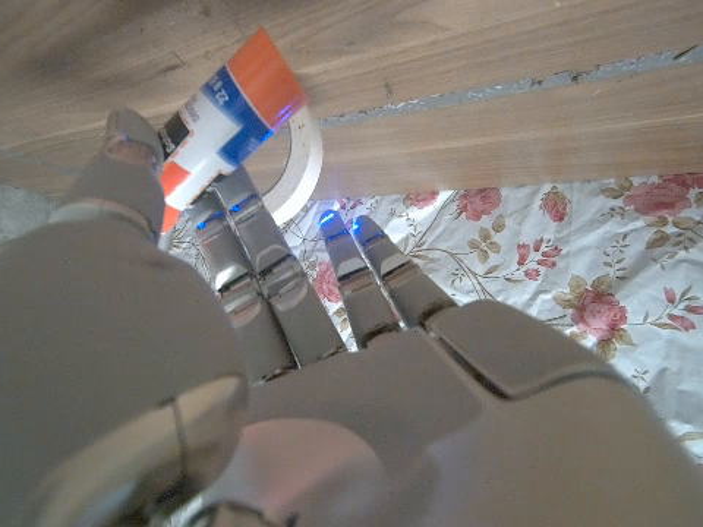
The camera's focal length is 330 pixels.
i need the depth for the surface at [154, 35]
22.0 centimeters.
camera to the surface at [445, 125] distance pls
33.7 centimeters.
When you look at this picture and think about how far things are from the camera, which would you say is nearer, the surface at [3, 185] or the surface at [571, 212]?
The surface at [571, 212].
Guess how far the surface at [466, 286] is from the lens.
51.0 centimeters.
depth check: the surface at [391, 103] vs the surface at [671, 347], which is farther
The surface at [671, 347].
